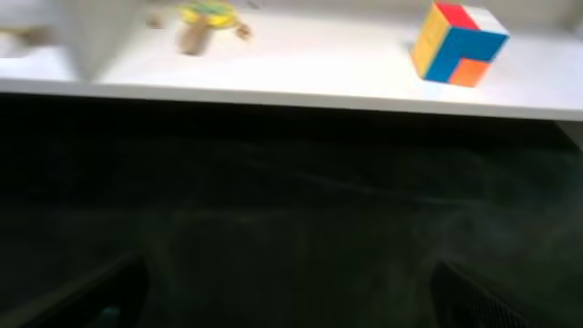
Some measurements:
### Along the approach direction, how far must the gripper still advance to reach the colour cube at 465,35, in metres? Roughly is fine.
Something like 0.17 metres.

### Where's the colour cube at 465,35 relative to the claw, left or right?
Right, I think.

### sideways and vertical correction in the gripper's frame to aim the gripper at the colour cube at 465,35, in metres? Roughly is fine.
Move the gripper 0.13 metres right and 0.06 metres up.

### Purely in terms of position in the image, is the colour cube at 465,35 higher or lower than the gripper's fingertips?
In the image, the colour cube at 465,35 appears higher than the gripper's fingertips.

